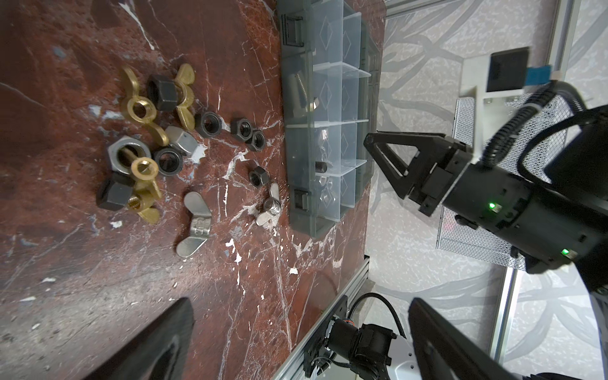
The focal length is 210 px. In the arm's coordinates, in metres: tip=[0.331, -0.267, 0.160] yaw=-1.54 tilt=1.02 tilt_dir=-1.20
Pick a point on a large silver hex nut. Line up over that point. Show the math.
Large silver hex nut: at (128, 155)
Where the gripper would land: (151, 238)
Error right in the picture ≈ -0.013 m
Error up in the picture ≈ 0.062 m
Picture right, in the arm's axes = (cos(yaw), sin(yaw)) = (cos(-1.54), sin(-1.54)) = (0.031, -1.000)
Picture up, in the arm's axes = (-sin(yaw), cos(yaw)) = (1.000, 0.031)
Move = error right * picture right + error up * picture up = -0.013 * (0.031, -1.000) + 0.062 * (1.000, 0.031) = (0.062, 0.015) m
New position = tip + move = (0.331, -0.267) + (0.062, 0.015) = (0.393, -0.252) m
Length of the move = sqrt(0.062^2 + 0.015^2) = 0.064 m
Already lined up (within 0.02 m)? 0.064 >= 0.02, so no
